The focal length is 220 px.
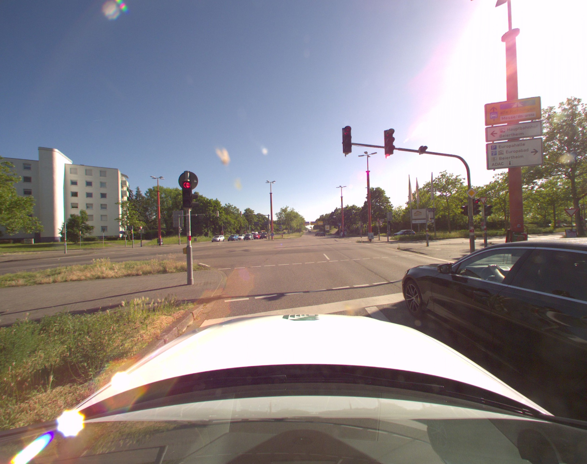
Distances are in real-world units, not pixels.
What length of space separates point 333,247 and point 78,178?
66.5 m

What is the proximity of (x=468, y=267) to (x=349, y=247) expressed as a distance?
17.4 metres

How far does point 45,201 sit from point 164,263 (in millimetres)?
61396

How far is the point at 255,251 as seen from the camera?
18133 mm

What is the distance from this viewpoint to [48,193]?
47.7m

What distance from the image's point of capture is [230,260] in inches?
500

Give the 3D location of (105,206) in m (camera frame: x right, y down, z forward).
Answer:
(-48.64, -6.00, 55.71)

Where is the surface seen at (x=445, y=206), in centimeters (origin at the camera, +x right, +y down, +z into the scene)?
(2542, -400, 3772)

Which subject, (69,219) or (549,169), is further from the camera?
(69,219)

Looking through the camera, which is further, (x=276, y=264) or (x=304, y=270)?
(x=276, y=264)

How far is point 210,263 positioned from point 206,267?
5.99 ft

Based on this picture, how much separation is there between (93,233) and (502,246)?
7399cm

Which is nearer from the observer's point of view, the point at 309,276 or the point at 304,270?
the point at 309,276

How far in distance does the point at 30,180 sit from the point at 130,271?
67.9 m

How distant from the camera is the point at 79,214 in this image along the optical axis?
4485 cm

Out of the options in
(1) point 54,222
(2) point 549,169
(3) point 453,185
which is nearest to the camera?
(2) point 549,169

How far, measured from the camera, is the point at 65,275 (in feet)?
27.4

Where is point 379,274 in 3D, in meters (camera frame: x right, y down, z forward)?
(2.91, 1.55, 7.81)

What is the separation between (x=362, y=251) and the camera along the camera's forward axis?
16210 mm

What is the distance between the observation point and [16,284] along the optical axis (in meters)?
7.62

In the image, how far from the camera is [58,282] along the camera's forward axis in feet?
26.2

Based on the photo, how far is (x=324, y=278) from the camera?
730 cm

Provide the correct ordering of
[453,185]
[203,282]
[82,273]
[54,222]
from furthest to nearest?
1. [54,222]
2. [453,185]
3. [82,273]
4. [203,282]
